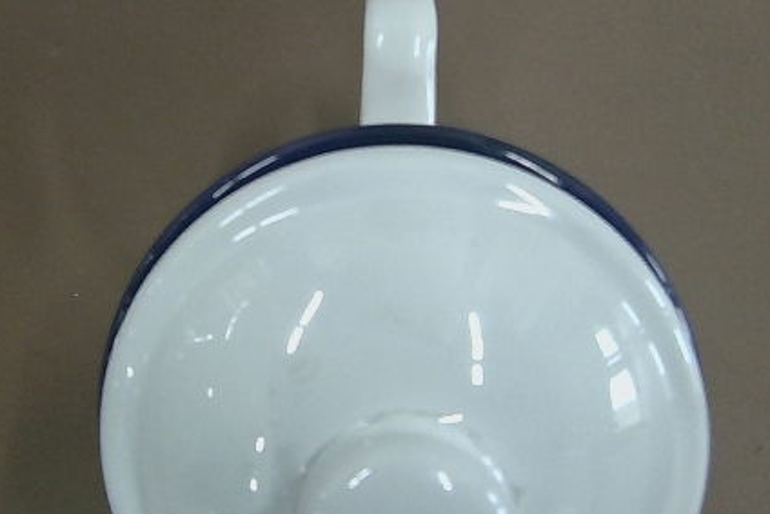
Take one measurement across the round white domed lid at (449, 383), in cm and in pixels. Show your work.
Physical size ≈ 9.5 cm
Endpoints: (104, 383), (701, 383)
Size in the image = 701 − 104 = 597 px
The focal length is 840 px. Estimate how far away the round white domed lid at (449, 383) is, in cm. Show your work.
Distance from the camera = focal length × physical size ÷ size in the image = 840 × 9.5 ÷ 597 = 13.4 cm
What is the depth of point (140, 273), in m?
0.146
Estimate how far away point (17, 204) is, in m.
0.253
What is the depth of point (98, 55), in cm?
24.5
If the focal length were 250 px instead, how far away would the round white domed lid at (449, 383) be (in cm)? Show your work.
Distance from the camera = focal length × physical size ÷ size in the image = 250 × 9.5 ÷ 597 = 4.0 cm
